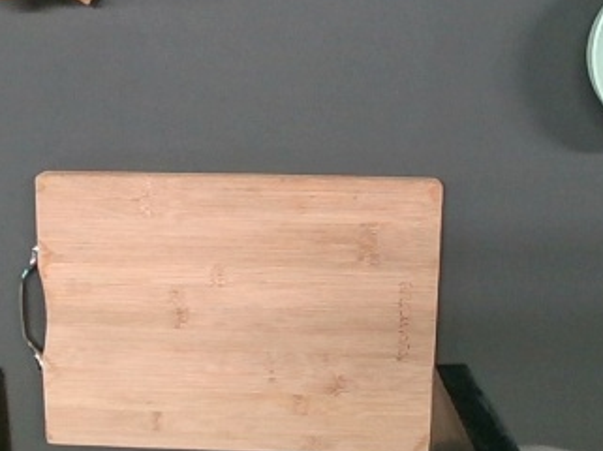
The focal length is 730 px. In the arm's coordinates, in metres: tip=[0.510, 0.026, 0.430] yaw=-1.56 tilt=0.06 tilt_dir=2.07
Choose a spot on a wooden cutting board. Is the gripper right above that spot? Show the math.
Wooden cutting board: at (239, 312)
Going straight down, the gripper lands at: (283, 152)
Offset right in the picture ≈ -0.037 m
Offset up in the picture ≈ -0.133 m
Picture right, in the arm's axes = (cos(yaw), sin(yaw)) = (cos(-1.56), sin(-1.56)) = (0.011, -1.000)
Picture up, in the arm's axes = (-sin(yaw), cos(yaw)) = (1.000, 0.011)
Move = offset right × picture right + offset up × picture up = -0.037 × (0.011, -1.000) + (-0.133) × (1.000, 0.011) = (-0.133, 0.036) m
Target = tip + move = (0.510, 0.026) + (-0.133, 0.036) = (0.377, 0.062) m
Length of the move = √((-0.133)² + 0.036²) = 0.138 m
Lined up (within 0.02 m)? 0.138 ≥ 0.02, so no
